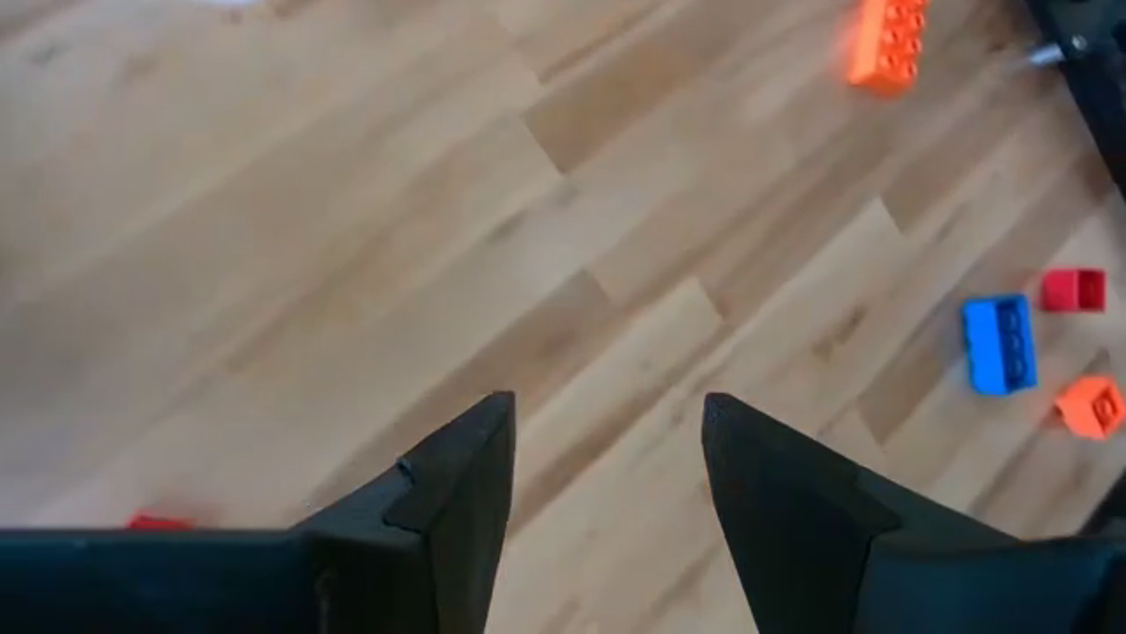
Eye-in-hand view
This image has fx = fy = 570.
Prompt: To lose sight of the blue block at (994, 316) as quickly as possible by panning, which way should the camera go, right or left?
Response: Left.

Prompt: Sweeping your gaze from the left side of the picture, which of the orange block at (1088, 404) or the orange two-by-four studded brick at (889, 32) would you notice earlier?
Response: The orange two-by-four studded brick.

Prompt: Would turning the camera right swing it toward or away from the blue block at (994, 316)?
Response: Toward.

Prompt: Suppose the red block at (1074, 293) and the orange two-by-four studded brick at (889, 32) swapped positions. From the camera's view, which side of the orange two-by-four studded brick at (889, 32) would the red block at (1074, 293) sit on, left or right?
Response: Left.

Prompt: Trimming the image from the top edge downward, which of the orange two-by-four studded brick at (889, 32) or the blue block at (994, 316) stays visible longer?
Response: The blue block.

